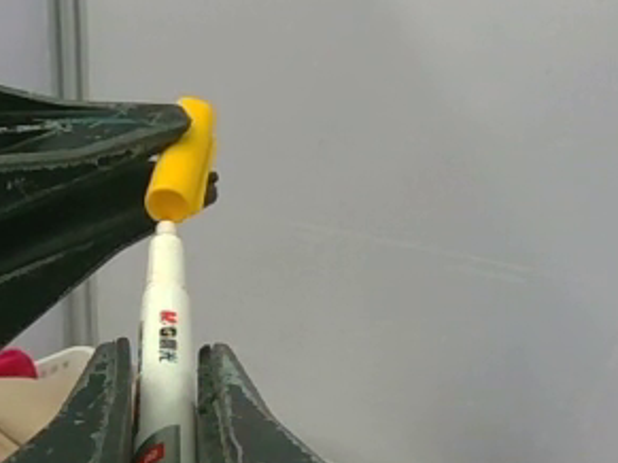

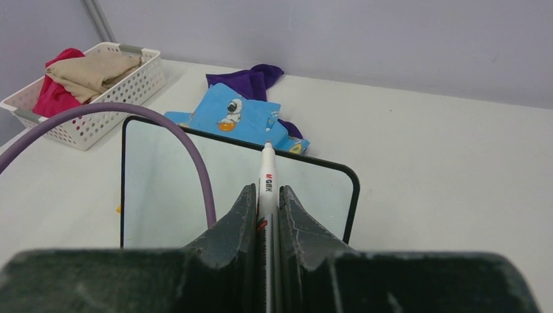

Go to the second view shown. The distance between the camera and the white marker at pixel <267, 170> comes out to sixteen centimetres.
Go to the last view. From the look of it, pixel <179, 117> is seventy centimetres from the camera.
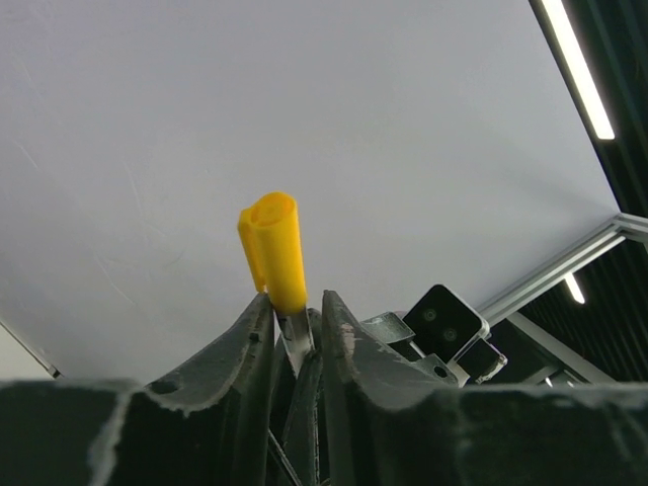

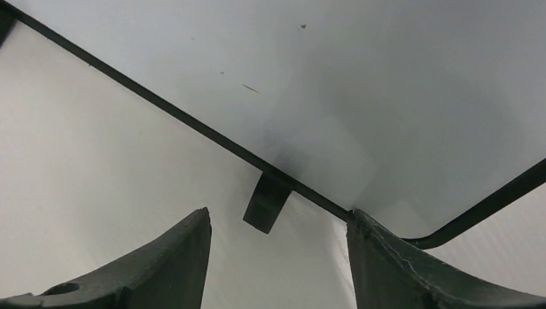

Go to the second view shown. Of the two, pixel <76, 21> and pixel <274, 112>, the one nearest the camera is pixel <274, 112>.
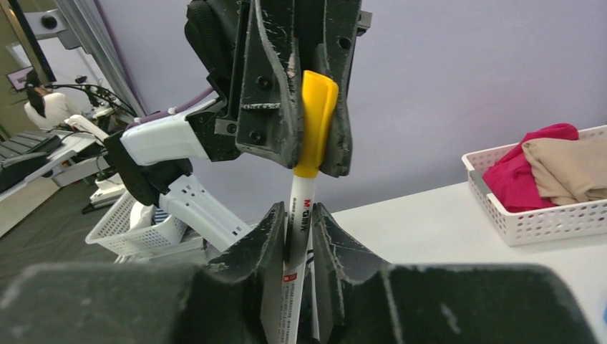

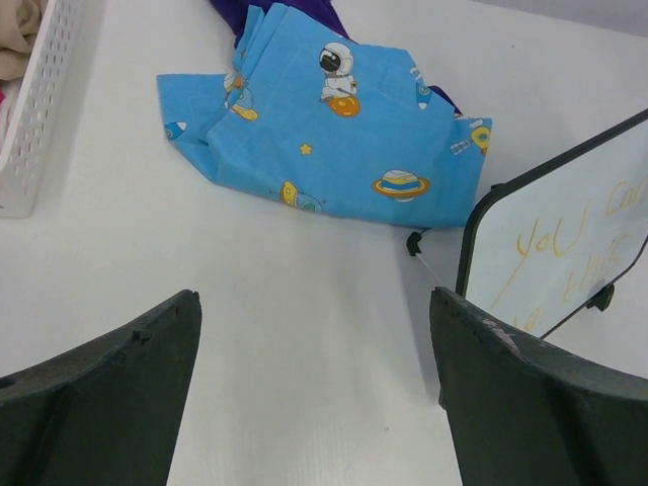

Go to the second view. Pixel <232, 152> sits thirty-four centimetres from the camera.
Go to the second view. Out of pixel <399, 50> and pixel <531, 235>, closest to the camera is pixel <531, 235>.
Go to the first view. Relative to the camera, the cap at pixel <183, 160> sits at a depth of twenty-one centimetres.
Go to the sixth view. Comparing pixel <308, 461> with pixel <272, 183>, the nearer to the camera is pixel <308, 461>.
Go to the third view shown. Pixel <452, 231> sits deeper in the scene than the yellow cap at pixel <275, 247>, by sixty-seven centimetres.
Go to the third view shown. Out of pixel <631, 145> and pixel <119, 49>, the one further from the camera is pixel <631, 145>.
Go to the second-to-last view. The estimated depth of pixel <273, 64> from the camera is fourteen centimetres.
